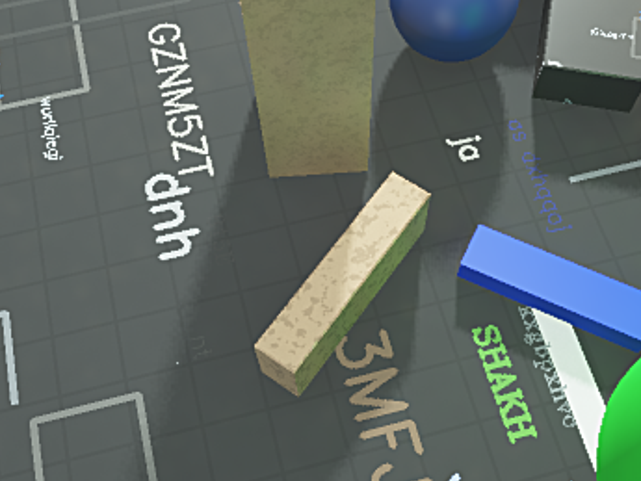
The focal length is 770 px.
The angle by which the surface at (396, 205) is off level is 0 degrees.
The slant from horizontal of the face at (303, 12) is 90 degrees.
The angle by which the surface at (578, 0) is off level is 0 degrees.
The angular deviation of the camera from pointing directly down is 28 degrees.
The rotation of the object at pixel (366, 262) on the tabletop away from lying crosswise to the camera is 54 degrees.
